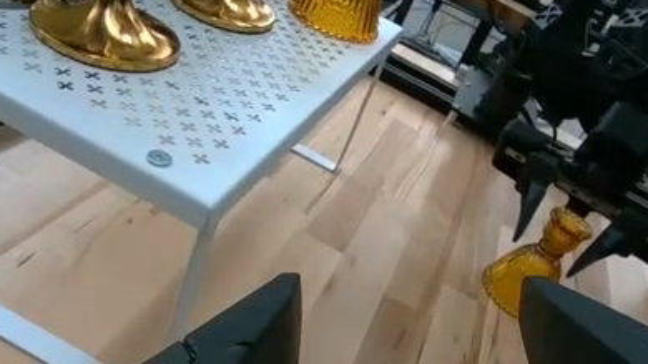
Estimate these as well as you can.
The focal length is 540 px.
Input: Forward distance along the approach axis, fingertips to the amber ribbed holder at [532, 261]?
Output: Approximately 34.4 centimetres
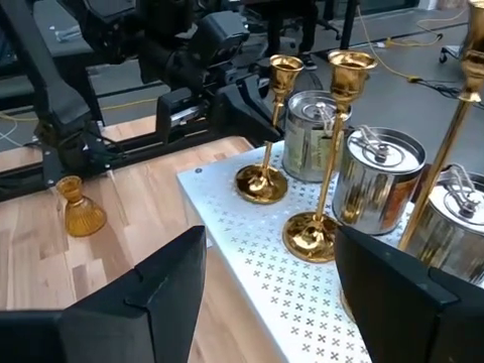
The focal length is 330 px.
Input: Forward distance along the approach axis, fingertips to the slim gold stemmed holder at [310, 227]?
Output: Approximately 20.5 centimetres
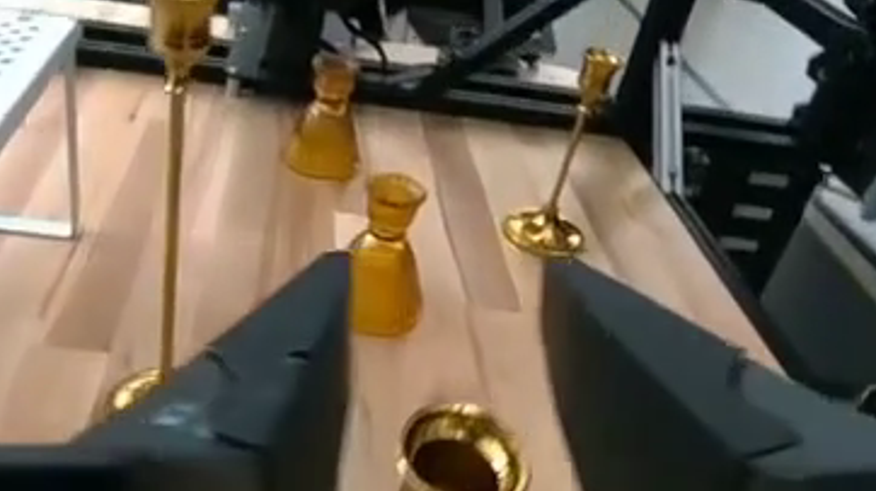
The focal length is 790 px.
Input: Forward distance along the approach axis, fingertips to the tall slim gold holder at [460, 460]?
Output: Approximately 6.5 centimetres
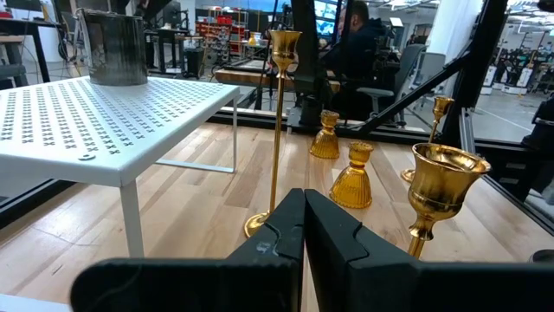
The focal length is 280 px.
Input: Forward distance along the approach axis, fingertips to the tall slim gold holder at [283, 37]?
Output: Approximately 18.8 centimetres
